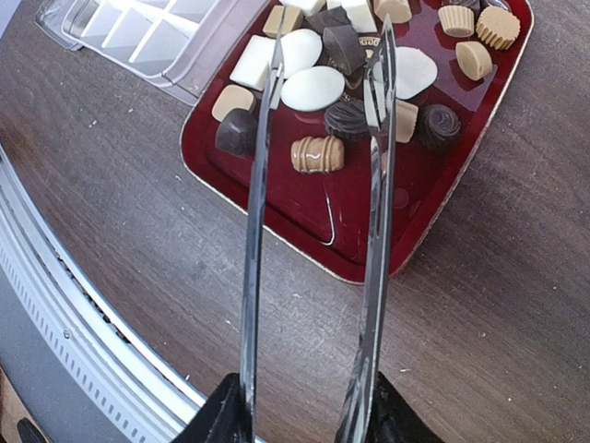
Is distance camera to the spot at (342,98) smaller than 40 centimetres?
yes

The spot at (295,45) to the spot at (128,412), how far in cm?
roughly 34.7 centimetres

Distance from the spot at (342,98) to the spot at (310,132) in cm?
roughly 3.1 centimetres

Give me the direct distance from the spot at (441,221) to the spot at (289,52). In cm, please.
roughly 14.2 centimetres

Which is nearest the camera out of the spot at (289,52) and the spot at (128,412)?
the spot at (289,52)

